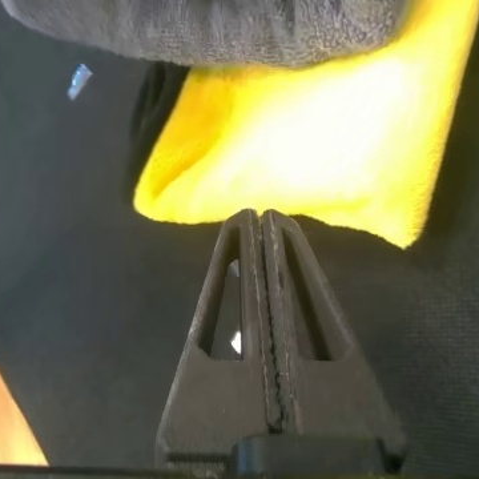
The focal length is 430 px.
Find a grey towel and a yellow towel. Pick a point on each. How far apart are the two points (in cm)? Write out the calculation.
Grey towel: pixel (188, 32), depth: about 15.9 cm
Yellow towel: pixel (312, 141), depth: about 15.3 cm
Offset in the image plane: about 6.1 cm
Depth offset = 15.9 - 15.3 = 0.6 cm
Distance = sqrt(offset in the image plane^2 + depth offset^2) = sqrt(6.1^2 + 0.6^2) = 6.1 cm
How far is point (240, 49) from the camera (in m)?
0.162
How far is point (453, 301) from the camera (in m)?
0.158
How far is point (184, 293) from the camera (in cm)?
23.7
